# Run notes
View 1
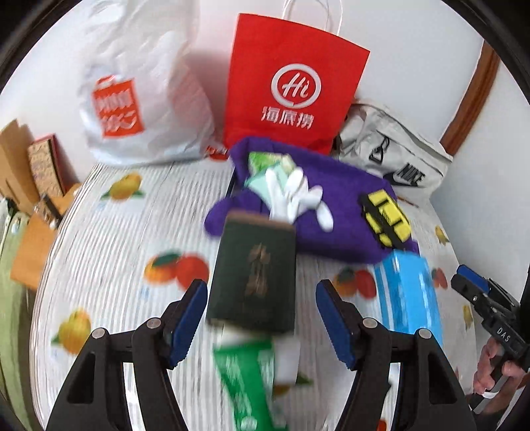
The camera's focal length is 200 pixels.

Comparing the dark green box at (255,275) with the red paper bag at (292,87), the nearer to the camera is the dark green box.
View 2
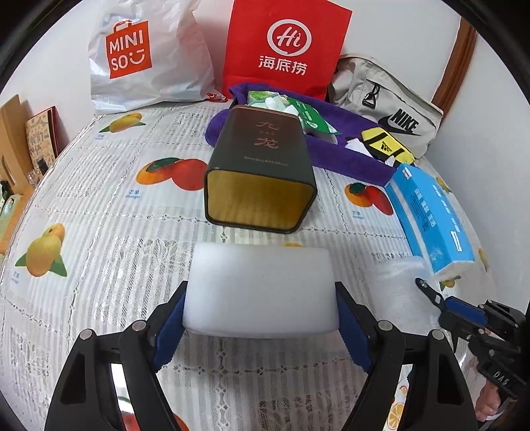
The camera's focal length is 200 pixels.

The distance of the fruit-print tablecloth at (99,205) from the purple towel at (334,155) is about 11.1 inches.
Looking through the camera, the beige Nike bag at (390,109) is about 13.1 inches away.
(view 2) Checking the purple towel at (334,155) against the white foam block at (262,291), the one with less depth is the white foam block.
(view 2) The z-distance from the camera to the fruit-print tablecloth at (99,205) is 6.2 inches.
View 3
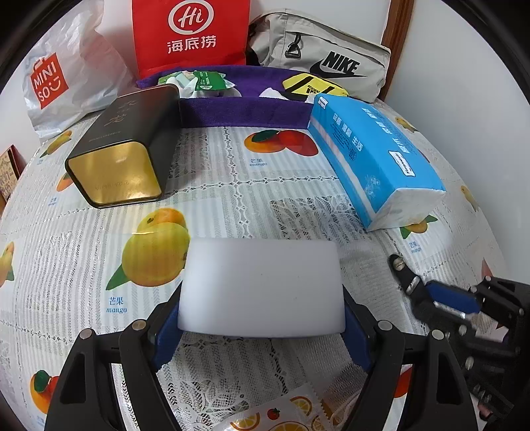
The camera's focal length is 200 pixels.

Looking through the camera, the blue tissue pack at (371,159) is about 5.2 inches away.
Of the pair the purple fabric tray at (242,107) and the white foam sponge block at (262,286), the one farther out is the purple fabric tray.
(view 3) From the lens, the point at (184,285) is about 3.6 inches away.
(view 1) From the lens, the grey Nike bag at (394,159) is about 13.9 inches away.
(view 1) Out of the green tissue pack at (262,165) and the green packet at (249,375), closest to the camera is the green packet.
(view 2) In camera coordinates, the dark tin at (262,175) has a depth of 5.1 inches.
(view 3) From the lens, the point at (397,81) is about 17.2 inches away.
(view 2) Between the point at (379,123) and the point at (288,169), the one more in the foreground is the point at (288,169).
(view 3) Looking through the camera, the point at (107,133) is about 4.1 inches away.
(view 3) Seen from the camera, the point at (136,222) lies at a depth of 5.6 inches.
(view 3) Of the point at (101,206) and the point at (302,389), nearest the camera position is the point at (302,389).
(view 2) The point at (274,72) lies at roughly 12.6 inches from the camera.
